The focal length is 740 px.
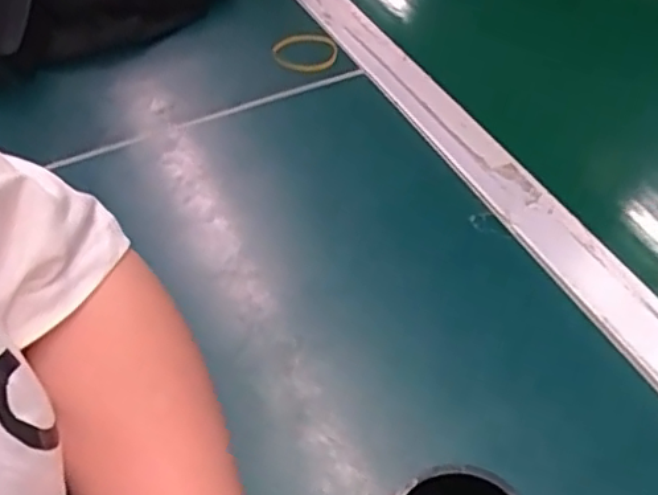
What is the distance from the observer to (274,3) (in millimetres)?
706

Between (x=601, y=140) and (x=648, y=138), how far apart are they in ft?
0.314

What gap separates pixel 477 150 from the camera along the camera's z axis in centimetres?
52.2

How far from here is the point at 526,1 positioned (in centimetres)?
114.1

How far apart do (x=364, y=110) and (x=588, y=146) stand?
31.92 inches

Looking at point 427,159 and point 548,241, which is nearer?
point 548,241

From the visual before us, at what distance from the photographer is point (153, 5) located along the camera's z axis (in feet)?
2.152

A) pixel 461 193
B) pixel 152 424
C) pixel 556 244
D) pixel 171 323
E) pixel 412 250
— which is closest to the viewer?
pixel 152 424

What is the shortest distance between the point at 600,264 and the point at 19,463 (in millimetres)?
333

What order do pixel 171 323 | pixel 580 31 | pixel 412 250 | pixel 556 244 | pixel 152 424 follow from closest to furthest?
1. pixel 152 424
2. pixel 171 323
3. pixel 556 244
4. pixel 412 250
5. pixel 580 31

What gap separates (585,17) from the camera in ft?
3.524

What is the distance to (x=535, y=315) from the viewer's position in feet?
1.480

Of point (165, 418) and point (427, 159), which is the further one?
point (427, 159)

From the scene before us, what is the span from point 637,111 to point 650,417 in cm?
88.7

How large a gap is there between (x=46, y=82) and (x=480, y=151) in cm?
35.7

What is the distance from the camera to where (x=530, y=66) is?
123.4 centimetres

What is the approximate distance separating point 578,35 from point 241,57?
0.676m

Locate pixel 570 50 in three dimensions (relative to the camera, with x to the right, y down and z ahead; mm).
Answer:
(373, -303, 1154)

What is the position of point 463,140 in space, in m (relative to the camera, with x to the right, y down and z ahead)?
(0.095, -0.076, 0.530)

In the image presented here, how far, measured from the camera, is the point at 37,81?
2.006 ft

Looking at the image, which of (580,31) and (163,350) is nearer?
(163,350)

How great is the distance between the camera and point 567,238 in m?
0.457

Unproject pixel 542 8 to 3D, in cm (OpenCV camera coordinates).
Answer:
(32.1, -35.9, 112.5)
